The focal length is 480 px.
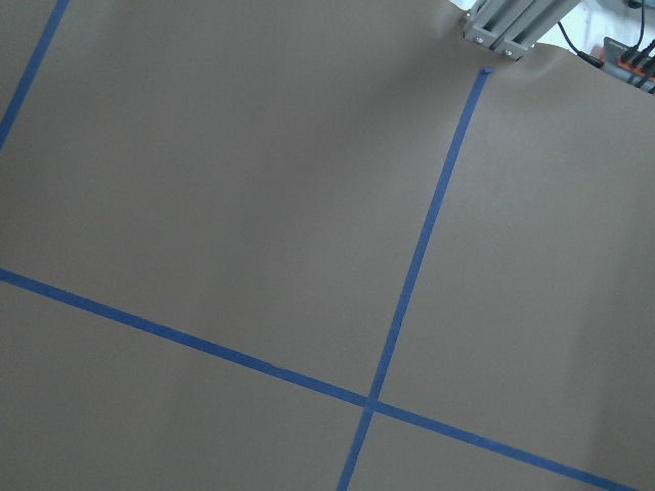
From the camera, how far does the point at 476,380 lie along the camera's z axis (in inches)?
18.14

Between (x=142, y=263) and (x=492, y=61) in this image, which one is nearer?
(x=142, y=263)

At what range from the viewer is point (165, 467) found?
0.420m

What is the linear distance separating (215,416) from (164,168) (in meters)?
0.232

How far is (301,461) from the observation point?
1.426 ft

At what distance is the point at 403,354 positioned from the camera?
454mm

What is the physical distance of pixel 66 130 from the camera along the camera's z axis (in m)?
0.432

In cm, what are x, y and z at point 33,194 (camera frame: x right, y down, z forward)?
(-26.4, -4.8, 42.5)

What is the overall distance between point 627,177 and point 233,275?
41.7 centimetres

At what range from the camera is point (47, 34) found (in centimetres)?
43.7

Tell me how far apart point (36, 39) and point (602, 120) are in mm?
562

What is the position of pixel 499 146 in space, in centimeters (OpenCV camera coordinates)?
(17.4, -10.3, 48.2)

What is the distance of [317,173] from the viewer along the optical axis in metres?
0.458

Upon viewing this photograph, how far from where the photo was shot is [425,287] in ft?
1.515

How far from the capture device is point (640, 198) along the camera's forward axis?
1.629 feet

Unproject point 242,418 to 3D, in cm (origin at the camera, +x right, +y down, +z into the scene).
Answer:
(-7.8, 15.5, 43.1)

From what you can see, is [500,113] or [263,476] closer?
[263,476]

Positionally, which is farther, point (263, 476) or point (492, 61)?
point (492, 61)

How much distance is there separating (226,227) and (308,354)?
0.141 metres

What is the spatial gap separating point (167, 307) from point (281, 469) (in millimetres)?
180

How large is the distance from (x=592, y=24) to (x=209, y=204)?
53.1 centimetres
